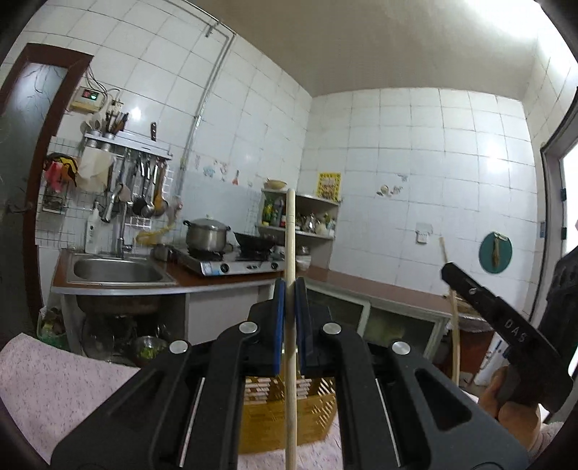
> Is the distance from the camera to point 376,113 smaller than the distance from the camera to point 432,239?
No
> Point 261,184 is how far from the camera?
It's roughly 2.0 meters from the lens.
> Depth reading at point 298,98?
It's about 2.2 meters away.
> depth from camera for point 321,120
About 2.3 meters from the camera.
> Give the depth of point 290,95 relative to the camera.
The depth is 2.1 meters.
> Distance of point 368,140 from camera < 1 meter?
No
